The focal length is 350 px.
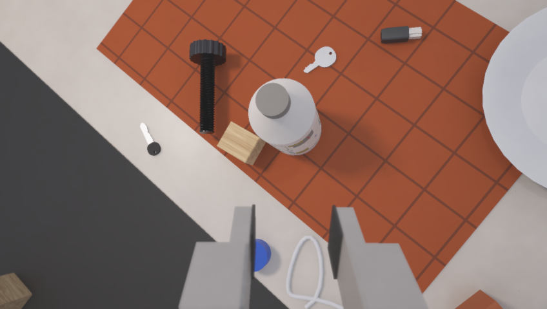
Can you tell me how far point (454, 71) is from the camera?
16.68 inches

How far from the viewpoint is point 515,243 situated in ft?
1.291

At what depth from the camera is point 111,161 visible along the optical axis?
4.318ft

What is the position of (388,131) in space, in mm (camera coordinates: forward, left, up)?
(431, -142, 29)

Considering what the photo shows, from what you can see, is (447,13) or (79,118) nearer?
(447,13)

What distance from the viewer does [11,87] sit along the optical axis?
1.444 m

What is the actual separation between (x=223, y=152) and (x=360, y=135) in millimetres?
180

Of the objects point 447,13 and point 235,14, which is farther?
point 235,14

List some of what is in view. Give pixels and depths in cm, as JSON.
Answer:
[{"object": "bolt", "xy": [208, 61], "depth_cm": 45.5}, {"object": "block", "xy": [241, 143], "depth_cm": 42.9}, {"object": "plug", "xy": [399, 34], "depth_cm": 42.7}, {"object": "cylinder", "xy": [262, 254], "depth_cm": 42.4}, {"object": "bottle", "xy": [285, 116], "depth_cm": 32.2}, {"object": "key", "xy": [322, 59], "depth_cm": 45.4}]

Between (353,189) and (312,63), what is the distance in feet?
0.566

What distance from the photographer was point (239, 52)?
18.95 inches

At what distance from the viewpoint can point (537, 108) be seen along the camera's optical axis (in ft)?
1.306

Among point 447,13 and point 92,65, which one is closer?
point 447,13

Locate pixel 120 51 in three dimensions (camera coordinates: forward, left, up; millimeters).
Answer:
(519, 228, 154)

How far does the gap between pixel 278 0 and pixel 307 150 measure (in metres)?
0.212

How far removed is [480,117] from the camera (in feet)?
1.353

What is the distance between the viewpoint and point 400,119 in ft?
1.411

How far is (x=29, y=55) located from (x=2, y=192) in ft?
3.734
